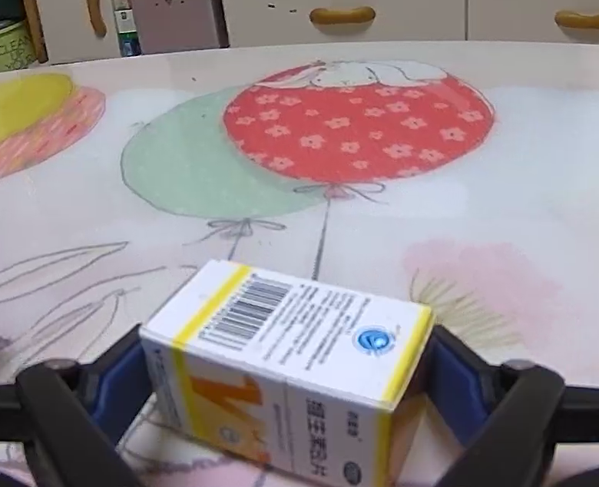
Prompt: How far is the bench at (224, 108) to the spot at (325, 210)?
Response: No bench in view, so I can't say.

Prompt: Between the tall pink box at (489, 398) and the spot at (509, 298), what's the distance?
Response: I can't see the tall pink box here.

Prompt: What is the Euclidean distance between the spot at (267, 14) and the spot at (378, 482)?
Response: 122.5 centimeters

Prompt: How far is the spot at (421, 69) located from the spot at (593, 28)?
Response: 99.7 centimeters

